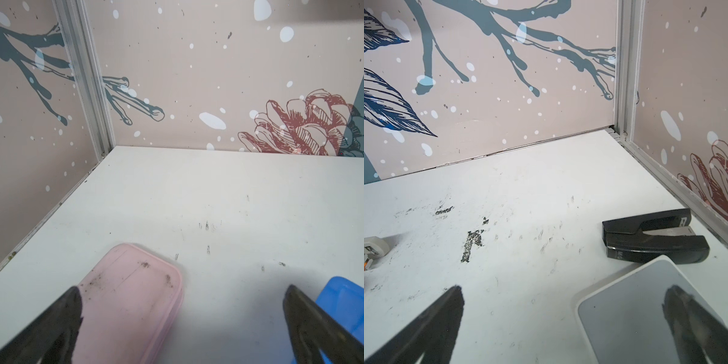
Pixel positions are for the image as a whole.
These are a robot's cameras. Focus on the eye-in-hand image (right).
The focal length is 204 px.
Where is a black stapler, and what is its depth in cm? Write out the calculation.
Location: (653, 240)
Edges: (605, 247), (695, 234)
Size in pixels = sqrt((695 - 605)**2 + (247 - 234)**2) = 91 px
Real size ~ 9.4 cm
Distance from the camera = focal length * real size / size in pixels = 204 * 9.4 / 91 = 21.1 cm
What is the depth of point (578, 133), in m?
0.52
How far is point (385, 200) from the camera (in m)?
0.36
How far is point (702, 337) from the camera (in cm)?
7.1
